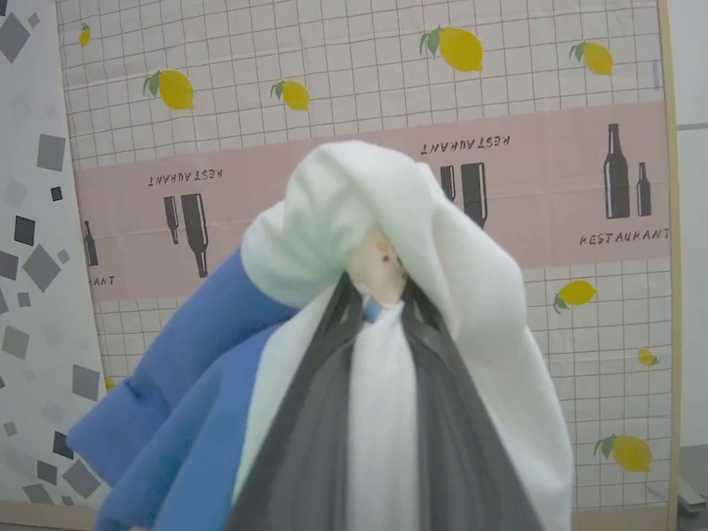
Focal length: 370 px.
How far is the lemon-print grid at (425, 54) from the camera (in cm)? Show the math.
Actual size ≈ 125.9 cm
Edges: (64, 84), (657, 35)
Size in the image = √((657 - 64)² + (84 - 35)²) = 595 px
Depth = focal length · actual size / size in the image = 370 · 125.9 / 595 = 78.3 cm
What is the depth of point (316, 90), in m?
0.752
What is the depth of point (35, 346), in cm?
86.9
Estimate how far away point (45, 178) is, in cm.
82.3
